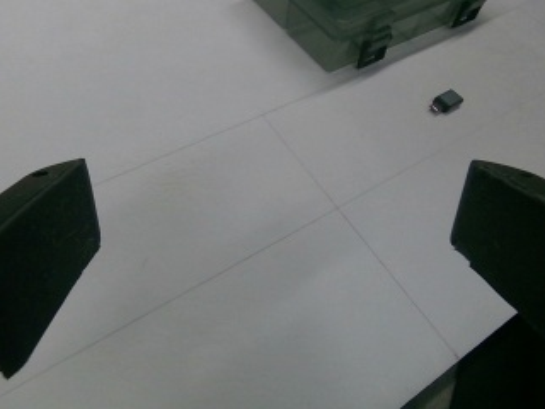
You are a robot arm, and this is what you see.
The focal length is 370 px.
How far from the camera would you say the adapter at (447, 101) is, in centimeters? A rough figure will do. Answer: 30
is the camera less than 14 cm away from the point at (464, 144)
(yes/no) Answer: no
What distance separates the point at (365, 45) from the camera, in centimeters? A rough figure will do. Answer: 29
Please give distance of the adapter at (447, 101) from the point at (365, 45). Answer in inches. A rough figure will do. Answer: 3
